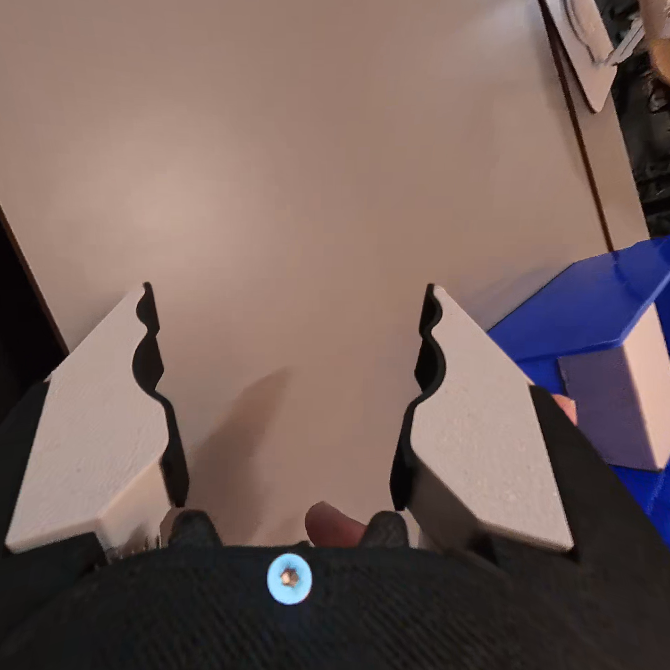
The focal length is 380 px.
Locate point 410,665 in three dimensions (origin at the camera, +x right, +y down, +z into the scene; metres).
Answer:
(0.008, 0.037, 0.046)

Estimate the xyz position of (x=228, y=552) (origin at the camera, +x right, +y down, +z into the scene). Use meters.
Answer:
(-0.015, 0.030, 0.052)

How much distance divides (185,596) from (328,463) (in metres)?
0.173

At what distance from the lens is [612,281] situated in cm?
31.3

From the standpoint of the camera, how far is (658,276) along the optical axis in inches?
11.07

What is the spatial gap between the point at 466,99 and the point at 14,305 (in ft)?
1.213

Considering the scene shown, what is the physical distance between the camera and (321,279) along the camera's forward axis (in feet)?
0.725

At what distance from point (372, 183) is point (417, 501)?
22.3 centimetres

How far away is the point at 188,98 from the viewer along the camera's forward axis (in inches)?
6.86

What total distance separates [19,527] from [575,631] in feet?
0.260

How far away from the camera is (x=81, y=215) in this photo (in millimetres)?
142

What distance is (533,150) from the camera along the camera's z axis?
412mm

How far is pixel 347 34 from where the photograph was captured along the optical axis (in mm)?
248

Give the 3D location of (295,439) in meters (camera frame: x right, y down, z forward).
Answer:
(-0.024, 0.054, 0.203)

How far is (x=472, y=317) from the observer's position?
1.040 feet

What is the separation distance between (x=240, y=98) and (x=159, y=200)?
7.9cm

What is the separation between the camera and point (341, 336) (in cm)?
22.8

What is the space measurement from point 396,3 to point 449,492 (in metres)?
0.355
